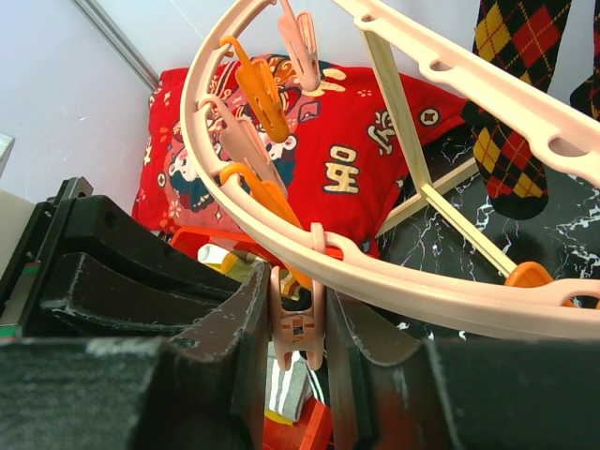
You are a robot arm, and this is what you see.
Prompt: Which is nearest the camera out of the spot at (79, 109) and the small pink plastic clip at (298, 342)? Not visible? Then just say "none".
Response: small pink plastic clip at (298, 342)

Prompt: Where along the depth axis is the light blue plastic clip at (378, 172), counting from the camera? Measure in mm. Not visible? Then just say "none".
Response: none

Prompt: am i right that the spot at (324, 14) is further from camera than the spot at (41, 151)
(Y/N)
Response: N

